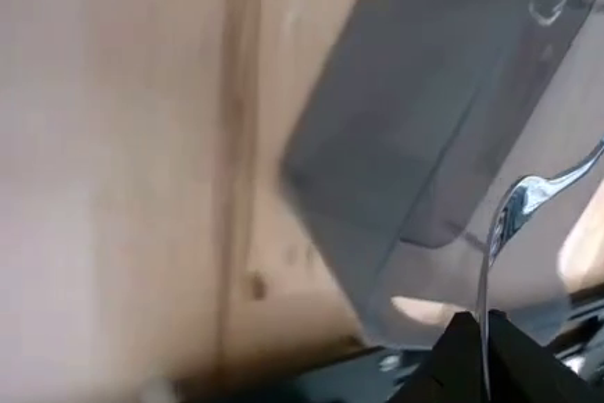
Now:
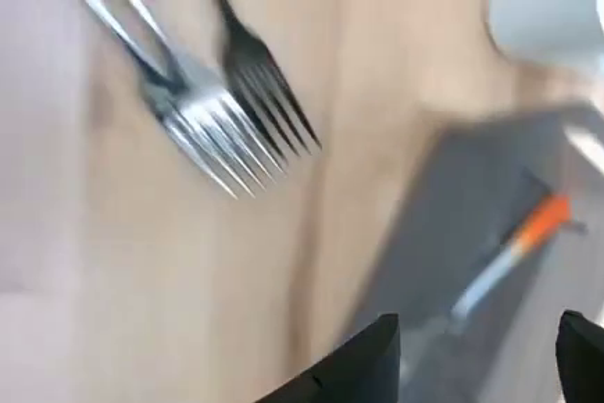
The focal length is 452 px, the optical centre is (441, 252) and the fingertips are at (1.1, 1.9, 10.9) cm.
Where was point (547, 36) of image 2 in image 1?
out of view
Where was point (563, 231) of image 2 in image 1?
[593, 14]
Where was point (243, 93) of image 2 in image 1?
out of view
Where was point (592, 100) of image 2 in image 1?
out of view
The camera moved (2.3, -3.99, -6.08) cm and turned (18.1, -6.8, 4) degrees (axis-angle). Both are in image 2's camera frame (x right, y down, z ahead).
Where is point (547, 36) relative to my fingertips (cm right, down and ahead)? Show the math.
Same point in image 1: out of view, so can't triangulate
Estimated depth ≈ 22.3 cm
Right of the camera = (x - centre x) * depth / focal length = (547 - 441) * 22.3 / 452 = 5.2 cm
Down from the camera = (y - centre y) * depth / focal length = (36 - 252) * 22.3 / 452 = -10.7 cm
From the fingertips = (right, down, depth) - fingertips = (5.2, -10.7, 22.3) - (1.1, 1.9, 10.9) = (4.1, -12.6, 11.4) cm
Would closing now pinch that exact spot? no
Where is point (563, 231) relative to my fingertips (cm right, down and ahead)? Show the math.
Same point in image 1: (593, 14)
Lens distortion: small
With the camera's turn undone = (593, 14) rotated by (-18.1, 6.8, -4) degrees = (624, 158)
Parallax in y = 158 - 231 = -73 px
Pixels from centre = 158 - 252 = -94 px
Depth = (focal length * move down - pixels from centre * move ahead) / parallax = (452 * (-3.99) - (-94) * (-6.08)) / (-73) = (-1803.48 - 571.52) / (-73) = -2375 / (-73) = 32.5 cm
Right of the camera = (x - centre x) * depth / focal length = (563 - 441) * 32.5 / 452 = 8.8 cm
Down from the camera = (y - centre y) * depth / focal length = (231 - 252) * 32.5 / 452 = -1.5 cm
From the fingertips = (right, down, depth) - fingertips = (8.8, -1.5, 32.5) - (1.1, 1.9, 10.9) = (7.7, -3.4, 21.6) cm
Would closing now pinch that exact spot? no
